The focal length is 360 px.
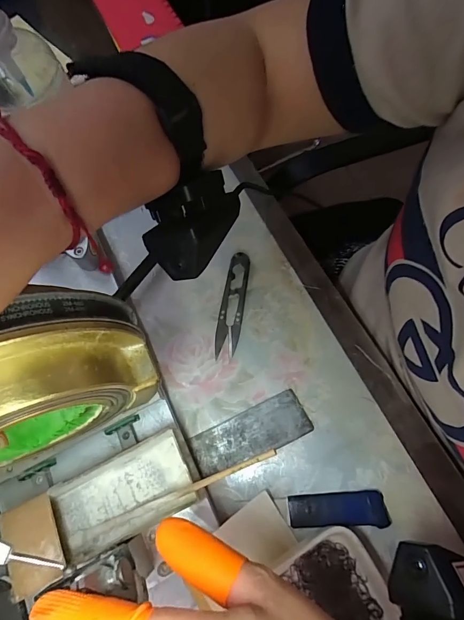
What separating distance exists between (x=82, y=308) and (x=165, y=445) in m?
0.17

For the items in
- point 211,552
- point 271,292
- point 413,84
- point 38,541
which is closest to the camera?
point 211,552

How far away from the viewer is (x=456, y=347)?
21.7cm

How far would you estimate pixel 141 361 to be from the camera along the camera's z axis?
0.600ft

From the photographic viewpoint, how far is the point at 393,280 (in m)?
0.28

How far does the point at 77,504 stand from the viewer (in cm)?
27.2

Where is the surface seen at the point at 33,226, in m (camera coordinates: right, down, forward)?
(-0.064, -0.027, 0.116)

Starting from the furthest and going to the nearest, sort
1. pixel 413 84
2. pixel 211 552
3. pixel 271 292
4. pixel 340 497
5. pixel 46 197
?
pixel 271 292 → pixel 340 497 → pixel 413 84 → pixel 211 552 → pixel 46 197

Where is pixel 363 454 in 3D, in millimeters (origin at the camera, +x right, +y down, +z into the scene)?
(107, 117, 290)

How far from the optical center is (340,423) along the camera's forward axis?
298 mm

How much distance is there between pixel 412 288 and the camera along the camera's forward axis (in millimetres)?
260

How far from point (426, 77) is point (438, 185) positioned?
62 mm

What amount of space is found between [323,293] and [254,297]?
6.4cm

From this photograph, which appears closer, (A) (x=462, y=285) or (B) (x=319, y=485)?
(A) (x=462, y=285)

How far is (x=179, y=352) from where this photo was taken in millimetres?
326

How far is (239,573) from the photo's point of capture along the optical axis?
148mm

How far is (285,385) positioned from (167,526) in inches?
6.54

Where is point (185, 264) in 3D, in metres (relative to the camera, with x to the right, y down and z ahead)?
(-0.025, -0.024, 0.191)

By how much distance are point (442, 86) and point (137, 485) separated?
1.059 feet

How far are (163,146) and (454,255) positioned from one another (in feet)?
0.57

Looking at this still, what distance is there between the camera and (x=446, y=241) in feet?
0.69

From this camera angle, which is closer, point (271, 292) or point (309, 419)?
point (309, 419)

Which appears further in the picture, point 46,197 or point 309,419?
point 309,419
